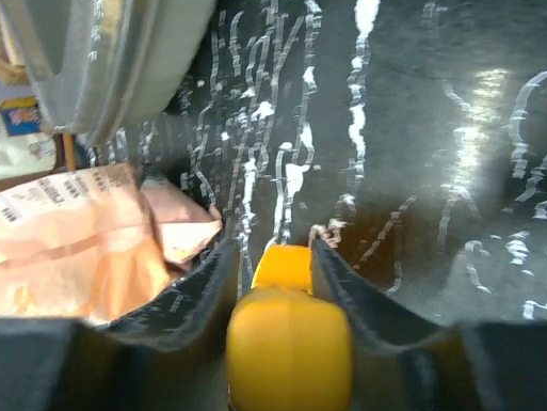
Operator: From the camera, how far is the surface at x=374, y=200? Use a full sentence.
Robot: The depth of the surface at x=374, y=200 is 8 inches.
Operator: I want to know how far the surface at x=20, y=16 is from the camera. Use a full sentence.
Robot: Along the camera's viewing axis, the surface at x=20, y=16 is 15 inches out.
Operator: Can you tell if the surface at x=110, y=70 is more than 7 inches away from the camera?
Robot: Yes.
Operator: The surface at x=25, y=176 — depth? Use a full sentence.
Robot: The distance between the lens and the surface at x=25, y=176 is 27 inches.
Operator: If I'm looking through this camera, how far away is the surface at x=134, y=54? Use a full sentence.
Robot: The depth of the surface at x=134, y=54 is 10 inches.
